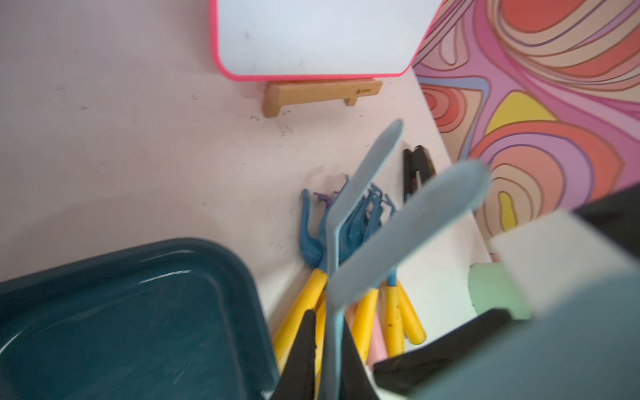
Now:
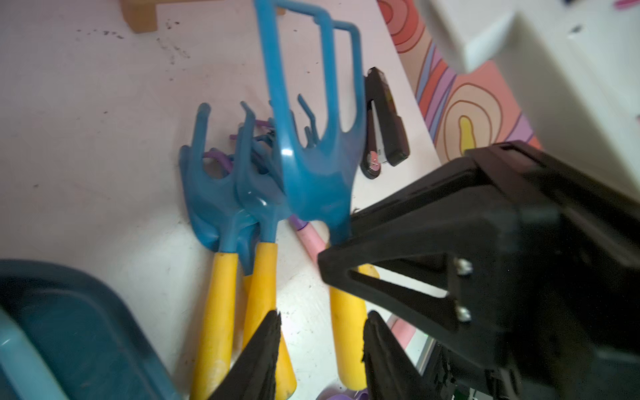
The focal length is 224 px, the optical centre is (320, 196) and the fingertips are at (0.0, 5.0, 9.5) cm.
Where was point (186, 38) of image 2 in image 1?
[292, 120]
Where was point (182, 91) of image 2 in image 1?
[286, 154]
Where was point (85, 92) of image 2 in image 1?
[236, 151]
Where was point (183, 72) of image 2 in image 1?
[288, 142]
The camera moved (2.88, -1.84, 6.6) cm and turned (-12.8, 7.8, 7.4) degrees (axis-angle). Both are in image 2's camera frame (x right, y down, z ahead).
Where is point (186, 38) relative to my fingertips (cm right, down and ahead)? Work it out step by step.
In image 1: (292, 120)
Lens distortion: small
Corrected for the turn = (292, 120) rotated by (12.8, -7.8, -7.4) degrees = (241, 62)
Parallax in x = 241 - 186 = 55 px
Pixels from centre = 241 - 320 = -79 px
Depth = (focal length * move right - pixels from centre * move ahead) / parallax = (224 * 2.88 - (-79) * 6.6) / 55 = (645.12 - (-521.4)) / 55 = 1166.52 / 55 = 21.2 cm
Right of the camera: about -12.8 cm
Down from the camera: about -14.0 cm
Offset = (right, down, depth) - fingertips = (-12.8, -14.0, 21.2) - (0.0, 5.0, 9.5) = (-12.8, -19.0, 11.7) cm
Between the fingers? no
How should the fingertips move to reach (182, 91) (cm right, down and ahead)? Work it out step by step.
In image 1: (286, 154)
Lens distortion: small
Corrected for the turn = (286, 154) rotated by (12.8, -7.8, -7.4) degrees = (241, 104)
Parallax in x = 241 - 182 = 59 px
Pixels from centre = 241 - 320 = -79 px
Depth = (focal length * move right - pixels from centre * move ahead) / parallax = (224 * 2.88 - (-79) * 6.6) / 59 = (645.12 - (-521.4)) / 59 = 1166.52 / 59 = 19.8 cm
Right of the camera: about -12.3 cm
Down from the camera: about -8.7 cm
Offset = (right, down, depth) - fingertips = (-12.3, -8.7, 19.8) - (0.0, 5.0, 9.5) = (-12.3, -13.7, 10.3) cm
Between the fingers? no
